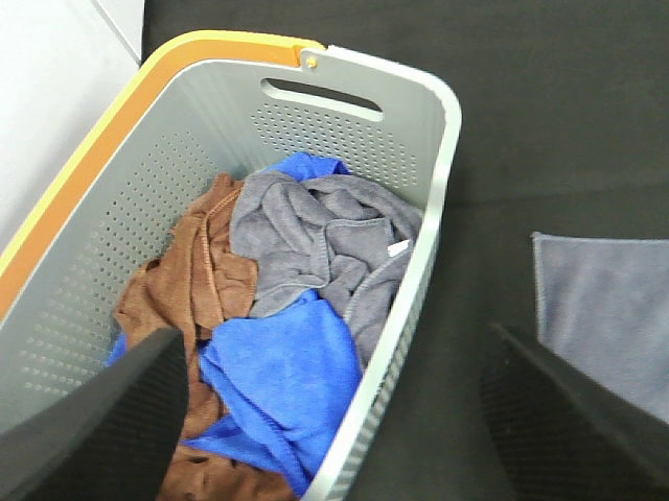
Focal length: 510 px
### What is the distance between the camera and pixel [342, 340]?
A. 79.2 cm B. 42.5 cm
B

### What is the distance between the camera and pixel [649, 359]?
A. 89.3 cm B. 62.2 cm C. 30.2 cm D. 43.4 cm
D

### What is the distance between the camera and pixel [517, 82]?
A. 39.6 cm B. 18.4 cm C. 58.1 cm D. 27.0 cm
C

